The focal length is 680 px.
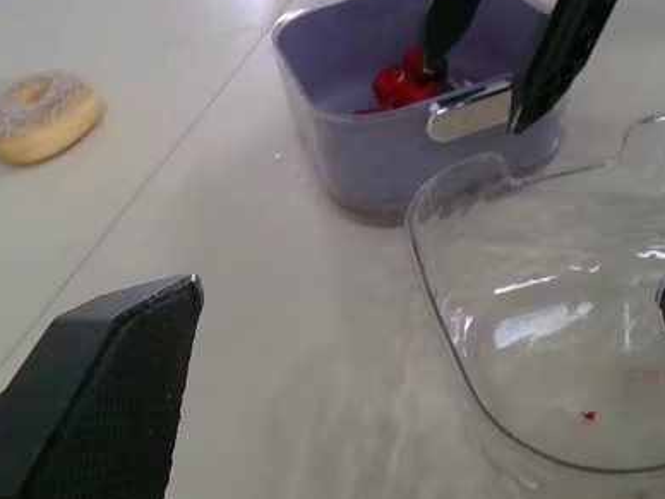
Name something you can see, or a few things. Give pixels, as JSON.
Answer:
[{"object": "cherry-filled colander", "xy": [412, 95]}]

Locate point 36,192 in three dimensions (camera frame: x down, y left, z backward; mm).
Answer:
(-38, 197, -460)

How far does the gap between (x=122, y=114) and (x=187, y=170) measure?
112 mm

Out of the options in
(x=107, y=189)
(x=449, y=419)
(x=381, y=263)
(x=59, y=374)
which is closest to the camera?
(x=59, y=374)

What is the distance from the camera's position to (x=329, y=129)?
0.327 m

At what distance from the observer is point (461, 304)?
1.016 feet

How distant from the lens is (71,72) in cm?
58.7

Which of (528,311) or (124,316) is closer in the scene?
(124,316)

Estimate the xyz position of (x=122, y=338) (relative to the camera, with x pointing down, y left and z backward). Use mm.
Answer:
(10, 22, -74)

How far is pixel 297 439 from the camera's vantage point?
0.274m

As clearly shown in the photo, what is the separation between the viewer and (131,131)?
1.628 feet

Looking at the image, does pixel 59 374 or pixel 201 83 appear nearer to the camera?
pixel 59 374

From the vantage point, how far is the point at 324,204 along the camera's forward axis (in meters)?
0.386

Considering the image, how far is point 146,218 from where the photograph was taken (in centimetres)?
41.3

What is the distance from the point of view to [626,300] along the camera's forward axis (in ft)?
0.962

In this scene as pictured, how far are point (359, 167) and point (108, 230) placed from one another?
0.168 metres

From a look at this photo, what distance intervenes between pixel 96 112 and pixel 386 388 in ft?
1.131

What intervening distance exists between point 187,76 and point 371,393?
1.160ft
